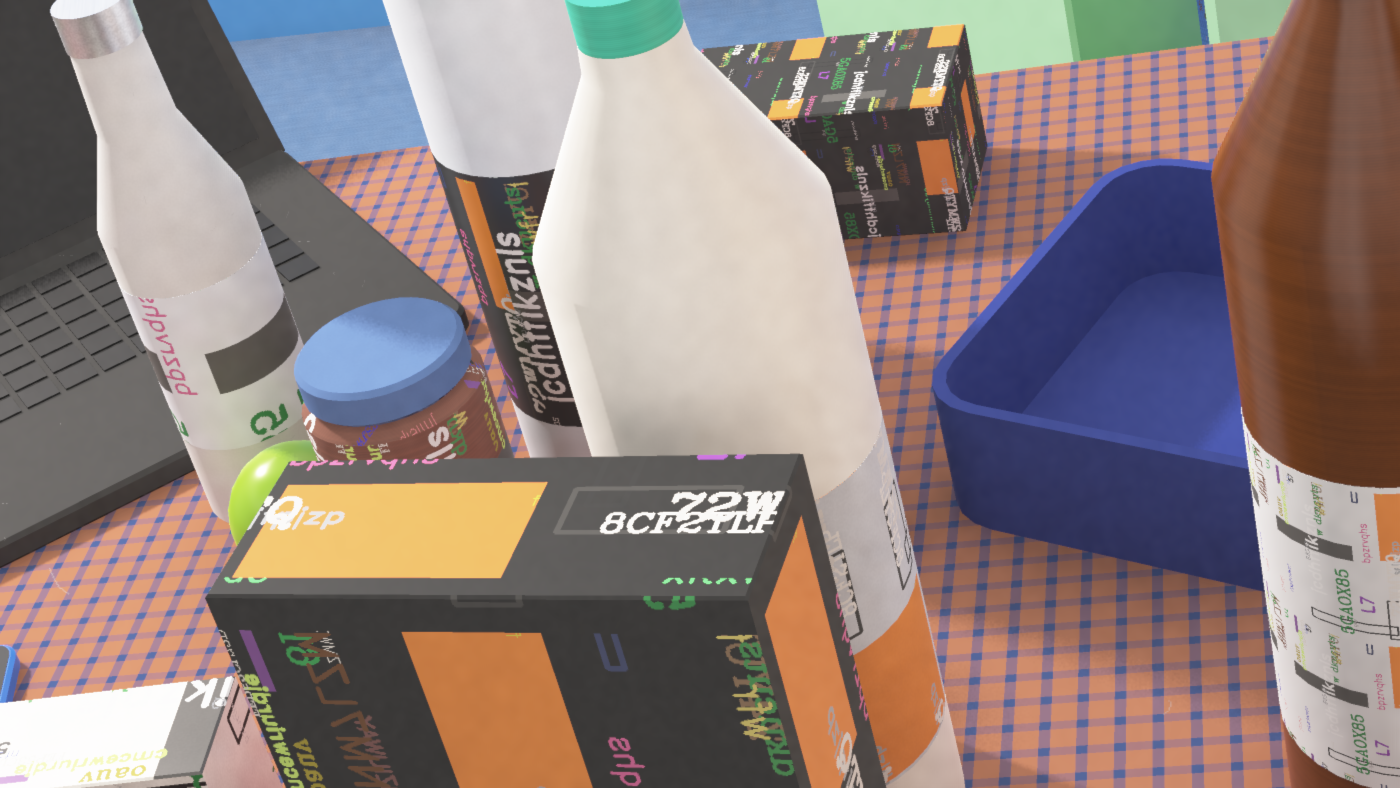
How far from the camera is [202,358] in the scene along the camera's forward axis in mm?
1044

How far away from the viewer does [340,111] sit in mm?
3530

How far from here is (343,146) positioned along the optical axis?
3.444 meters

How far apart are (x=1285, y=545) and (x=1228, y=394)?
27.1cm

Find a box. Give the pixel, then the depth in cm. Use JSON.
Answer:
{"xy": [875, 121], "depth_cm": 113.2}

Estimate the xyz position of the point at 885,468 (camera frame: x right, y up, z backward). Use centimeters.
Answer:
(5.6, -2.2, -78.7)

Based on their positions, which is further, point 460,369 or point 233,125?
point 233,125

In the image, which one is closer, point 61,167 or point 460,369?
point 460,369

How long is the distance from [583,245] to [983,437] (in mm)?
273

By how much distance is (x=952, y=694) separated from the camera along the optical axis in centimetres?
91.3

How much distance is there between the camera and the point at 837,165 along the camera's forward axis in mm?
1149

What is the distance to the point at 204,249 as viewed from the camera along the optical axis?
102.0cm

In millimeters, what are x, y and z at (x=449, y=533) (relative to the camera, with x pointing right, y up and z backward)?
(-67, -37, -703)

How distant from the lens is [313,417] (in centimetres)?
94.9

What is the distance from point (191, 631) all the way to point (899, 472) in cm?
28.7

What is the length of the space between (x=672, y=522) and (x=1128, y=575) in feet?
1.004

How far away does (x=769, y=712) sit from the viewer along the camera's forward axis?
67.5cm
